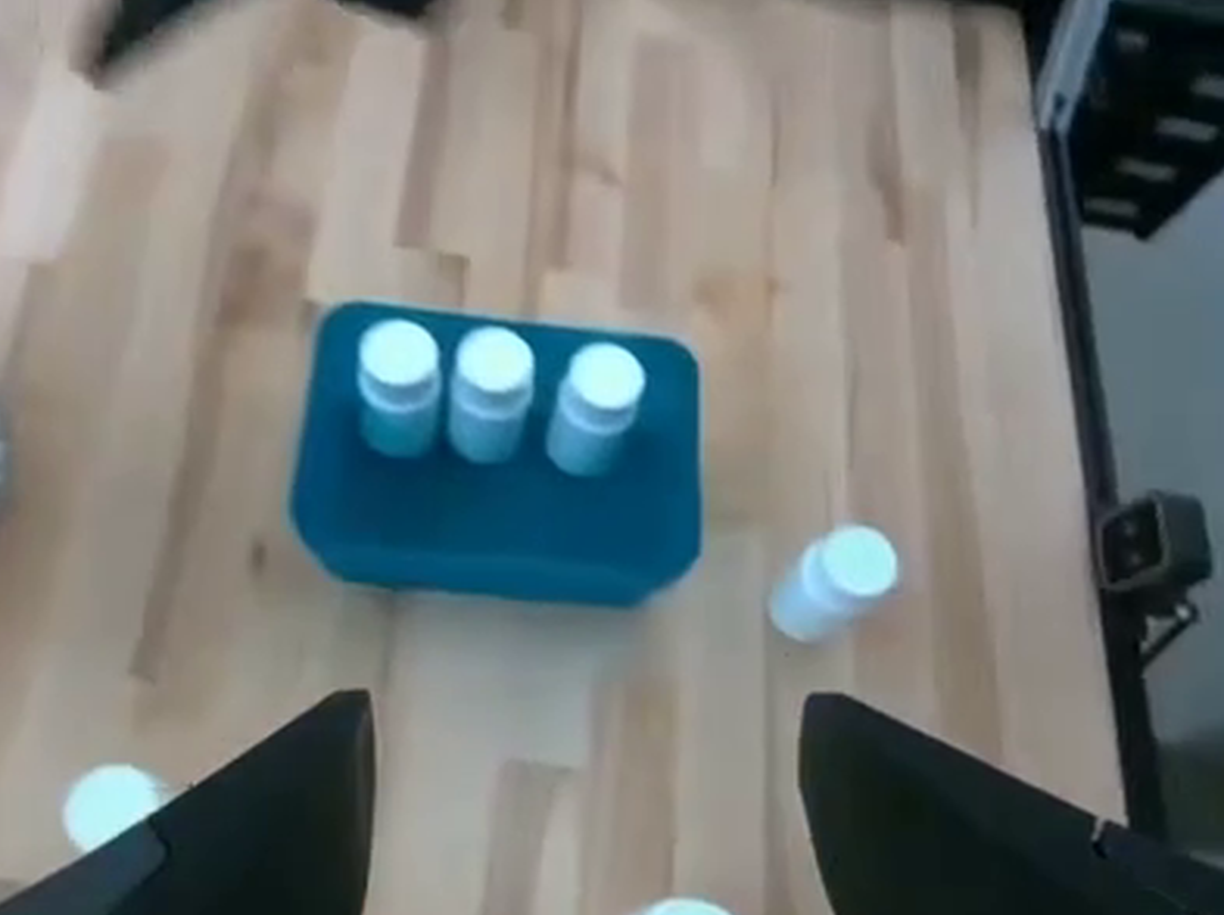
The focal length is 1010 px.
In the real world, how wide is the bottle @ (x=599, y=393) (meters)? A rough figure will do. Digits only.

0.04

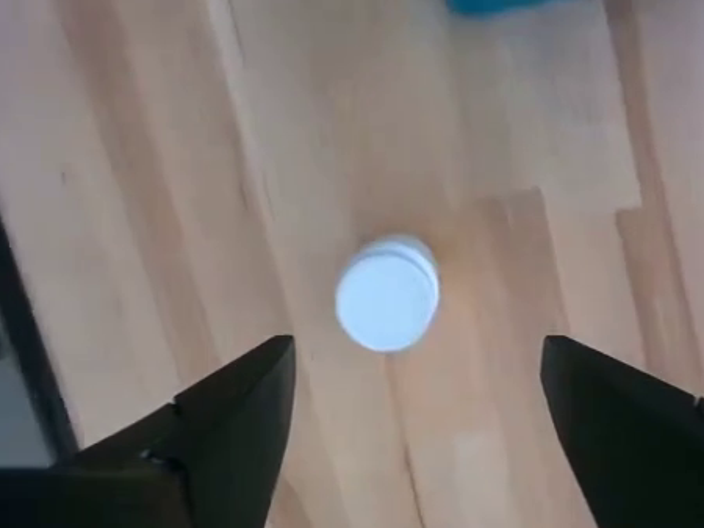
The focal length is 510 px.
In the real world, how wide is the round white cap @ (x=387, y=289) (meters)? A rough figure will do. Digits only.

0.03

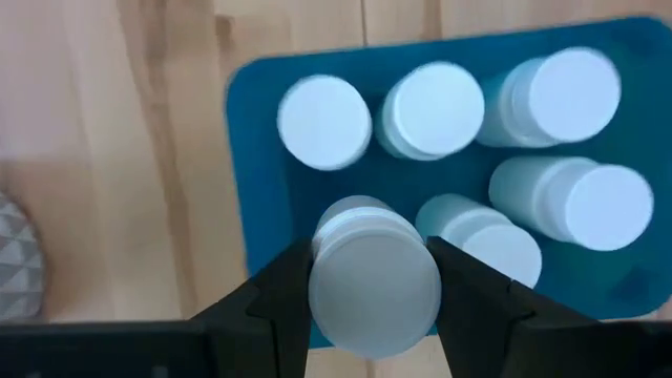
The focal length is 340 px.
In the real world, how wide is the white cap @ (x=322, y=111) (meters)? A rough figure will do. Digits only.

0.04

